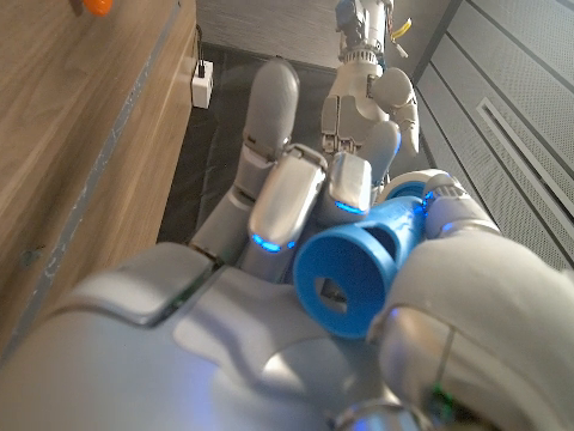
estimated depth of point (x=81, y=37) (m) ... 0.285
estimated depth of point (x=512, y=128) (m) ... 1.072
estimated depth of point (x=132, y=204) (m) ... 0.438
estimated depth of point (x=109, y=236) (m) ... 0.365
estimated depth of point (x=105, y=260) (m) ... 0.358
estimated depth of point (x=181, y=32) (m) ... 0.673
